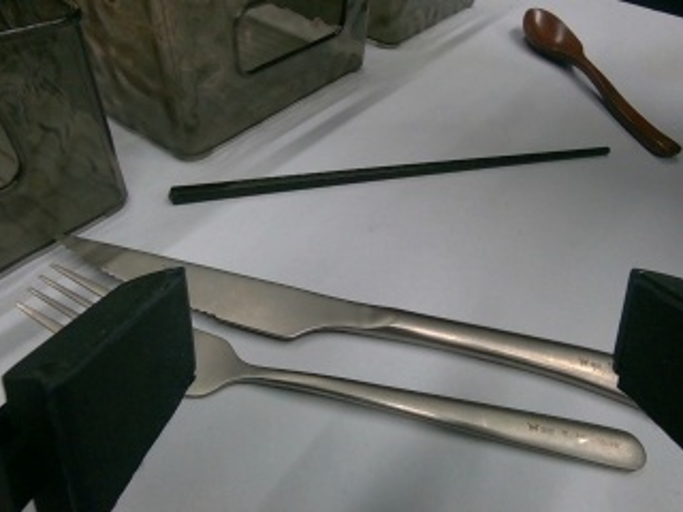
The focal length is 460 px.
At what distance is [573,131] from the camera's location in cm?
27.9

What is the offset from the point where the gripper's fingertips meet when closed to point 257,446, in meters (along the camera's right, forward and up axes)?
(-0.040, 0.025, -0.049)

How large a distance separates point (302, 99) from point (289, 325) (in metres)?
0.158

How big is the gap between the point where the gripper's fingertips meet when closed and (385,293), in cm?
6.9

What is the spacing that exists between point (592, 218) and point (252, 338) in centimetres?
17.4

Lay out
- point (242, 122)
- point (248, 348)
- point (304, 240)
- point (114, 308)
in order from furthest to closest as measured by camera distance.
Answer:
1. point (242, 122)
2. point (304, 240)
3. point (248, 348)
4. point (114, 308)

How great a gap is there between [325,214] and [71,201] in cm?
10.0

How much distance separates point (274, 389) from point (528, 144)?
204mm

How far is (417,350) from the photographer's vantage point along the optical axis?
6.50 inches

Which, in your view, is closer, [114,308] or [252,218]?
[114,308]

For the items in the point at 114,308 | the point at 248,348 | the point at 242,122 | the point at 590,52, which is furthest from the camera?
the point at 590,52

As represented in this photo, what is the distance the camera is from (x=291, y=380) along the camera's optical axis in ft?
0.496

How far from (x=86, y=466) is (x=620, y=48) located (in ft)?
1.505

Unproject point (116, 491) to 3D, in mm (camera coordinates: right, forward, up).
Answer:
(-31, 66, -33)

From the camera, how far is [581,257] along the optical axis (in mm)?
205

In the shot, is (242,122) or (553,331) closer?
(553,331)

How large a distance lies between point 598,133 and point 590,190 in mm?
65

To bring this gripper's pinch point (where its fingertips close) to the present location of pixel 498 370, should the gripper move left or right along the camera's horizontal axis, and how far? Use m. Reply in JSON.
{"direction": "right", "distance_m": 0.041}

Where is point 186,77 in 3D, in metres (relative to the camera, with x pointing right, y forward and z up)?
(-0.066, 0.200, 0.076)

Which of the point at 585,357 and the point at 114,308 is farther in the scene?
the point at 585,357

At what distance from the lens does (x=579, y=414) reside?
15.3 cm

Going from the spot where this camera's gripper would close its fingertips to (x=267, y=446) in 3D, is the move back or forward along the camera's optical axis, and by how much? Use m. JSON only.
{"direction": "forward", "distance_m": 0.026}

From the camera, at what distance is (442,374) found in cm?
16.0

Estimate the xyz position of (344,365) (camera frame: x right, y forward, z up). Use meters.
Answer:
(0.001, 0.159, -0.038)

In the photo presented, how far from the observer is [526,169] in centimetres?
24.7

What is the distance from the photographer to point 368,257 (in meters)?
0.194

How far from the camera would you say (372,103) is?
278 millimetres
